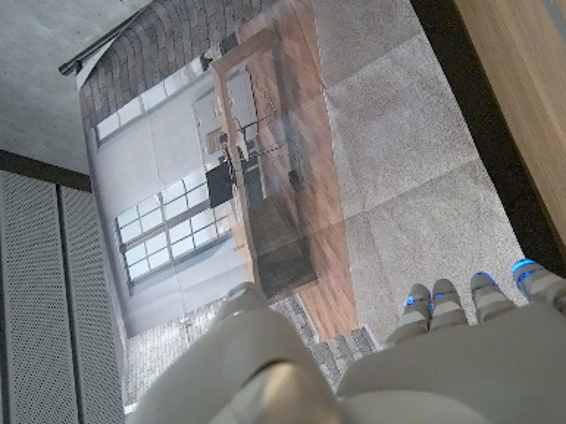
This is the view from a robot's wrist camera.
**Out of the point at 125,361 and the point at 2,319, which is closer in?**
The point at 125,361.

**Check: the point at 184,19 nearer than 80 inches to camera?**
Yes.

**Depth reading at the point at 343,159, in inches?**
22.3 inches.

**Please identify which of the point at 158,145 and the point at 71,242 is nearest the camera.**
The point at 158,145.

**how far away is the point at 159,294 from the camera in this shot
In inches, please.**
28.4 inches.

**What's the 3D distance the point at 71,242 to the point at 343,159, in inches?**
51.1 inches.

